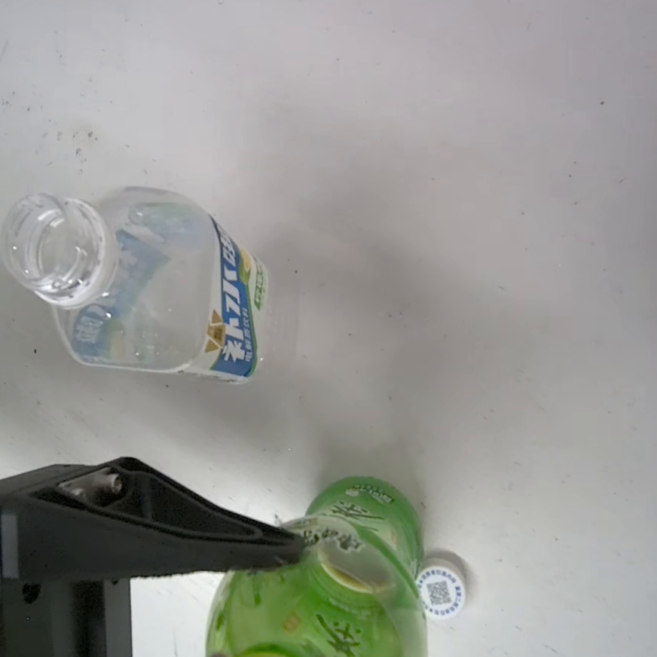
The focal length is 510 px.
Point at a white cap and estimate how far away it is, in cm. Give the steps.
Pixel: (443, 573)
Opposite edges: (441, 554), (441, 619)
Apparent size = 619 − 554 = 65 px
Physical size ≈ 3.5 cm
Depth = focal length × physical size ÷ apparent size = 510 × 3.5 ÷ 65 = 27.5 cm
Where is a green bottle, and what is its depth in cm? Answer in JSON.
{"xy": [337, 608], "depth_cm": 13.8}
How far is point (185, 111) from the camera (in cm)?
34.7
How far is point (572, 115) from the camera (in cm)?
28.0
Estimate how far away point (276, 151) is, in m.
0.328
